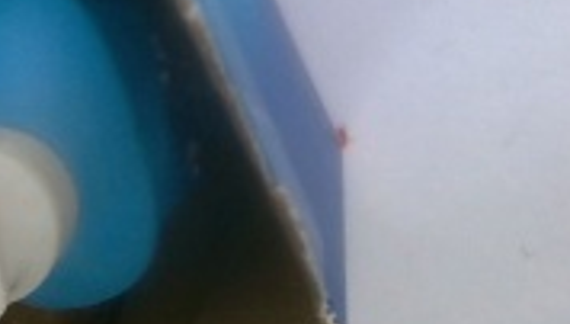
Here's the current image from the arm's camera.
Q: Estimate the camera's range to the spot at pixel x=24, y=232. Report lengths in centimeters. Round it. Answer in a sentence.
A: The camera sees the spot at pixel x=24, y=232 at a depth of 13 centimeters.
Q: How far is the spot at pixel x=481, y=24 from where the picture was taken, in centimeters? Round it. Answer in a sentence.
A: Along the camera's viewing axis, the spot at pixel x=481, y=24 is 30 centimeters out.
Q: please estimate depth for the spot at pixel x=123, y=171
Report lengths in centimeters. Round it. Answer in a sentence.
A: The range from the camera to the spot at pixel x=123, y=171 is 16 centimeters.
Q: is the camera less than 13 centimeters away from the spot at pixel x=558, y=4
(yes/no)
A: No.
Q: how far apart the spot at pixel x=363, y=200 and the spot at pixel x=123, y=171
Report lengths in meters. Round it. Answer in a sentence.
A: As the crow flies, the spot at pixel x=363, y=200 to the spot at pixel x=123, y=171 is 0.19 meters.
